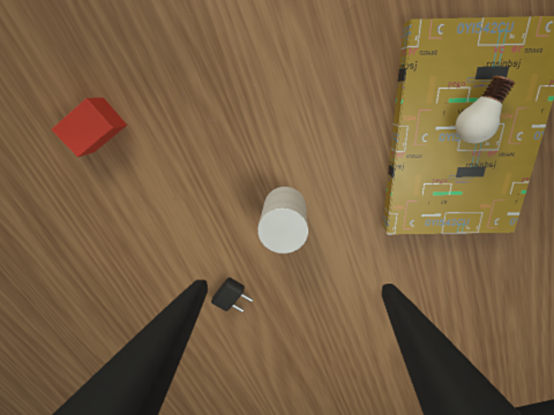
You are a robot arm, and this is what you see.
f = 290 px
(1) How far from the block at <89, 126> is the cylinder at <283, 220>?
Solution: 18.5 centimetres.
(2) Along the viewing direction, how far away is the point at <167, 277>?
Solution: 34.6 centimetres.
(3) Please compute the straight-line distance between the bulb at <484, 112> and the book at <431, 108>.
Solution: 4.0 centimetres.
(4) Tell me the distance from the viewpoint to the bulb at <484, 112>.
Solution: 21.8 centimetres.
(5) Find the depth of the point at <125, 194>.
Solution: 30.9 centimetres.
